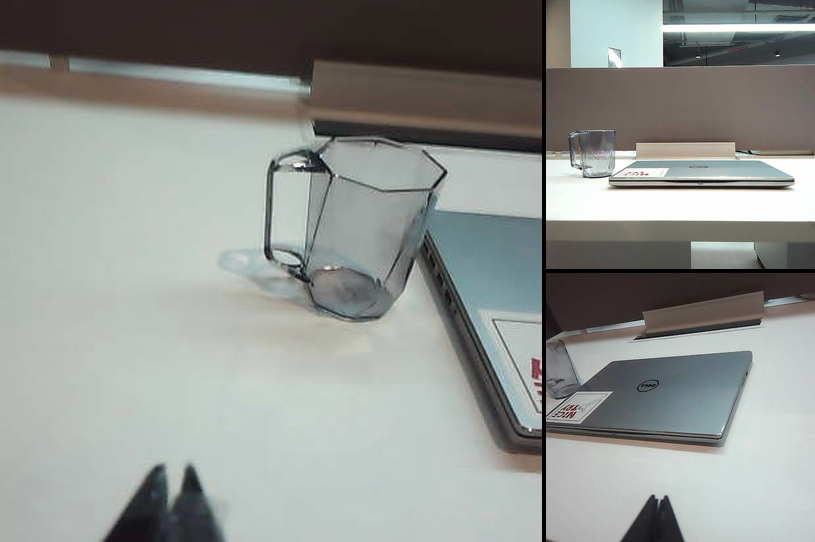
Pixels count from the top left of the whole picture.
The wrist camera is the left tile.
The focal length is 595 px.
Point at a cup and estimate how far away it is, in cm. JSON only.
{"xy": [366, 222], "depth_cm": 35.5}
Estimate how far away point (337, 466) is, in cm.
30.3
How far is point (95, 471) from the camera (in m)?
0.291
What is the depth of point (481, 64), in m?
0.739
